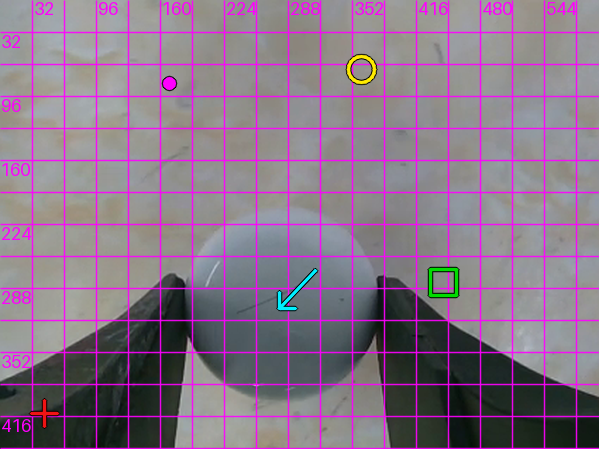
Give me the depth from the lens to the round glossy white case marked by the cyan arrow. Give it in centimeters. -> 13.0 cm
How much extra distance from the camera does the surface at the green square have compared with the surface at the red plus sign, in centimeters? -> 12.5 cm
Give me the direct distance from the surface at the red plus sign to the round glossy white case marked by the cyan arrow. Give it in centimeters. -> 7.0 cm
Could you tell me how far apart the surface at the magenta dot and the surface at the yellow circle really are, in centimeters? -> 7.0 cm
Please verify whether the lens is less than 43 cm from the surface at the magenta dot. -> Yes
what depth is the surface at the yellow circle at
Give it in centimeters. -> 19.2 cm
